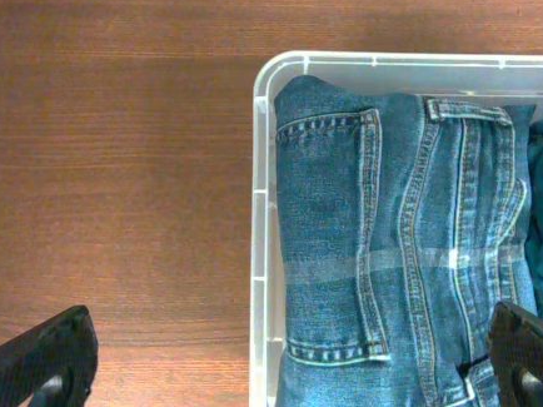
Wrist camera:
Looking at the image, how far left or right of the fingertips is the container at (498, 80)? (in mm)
Right 137 mm.
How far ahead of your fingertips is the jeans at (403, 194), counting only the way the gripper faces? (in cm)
Approx. 16.6 cm.
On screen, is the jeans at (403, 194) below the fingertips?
No.
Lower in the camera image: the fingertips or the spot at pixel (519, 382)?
The spot at pixel (519, 382).
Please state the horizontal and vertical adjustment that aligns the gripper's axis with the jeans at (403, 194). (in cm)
Right 7.0 cm and down 5.2 cm.
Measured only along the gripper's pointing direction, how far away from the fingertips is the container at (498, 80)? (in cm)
Approx. 20.7 cm.
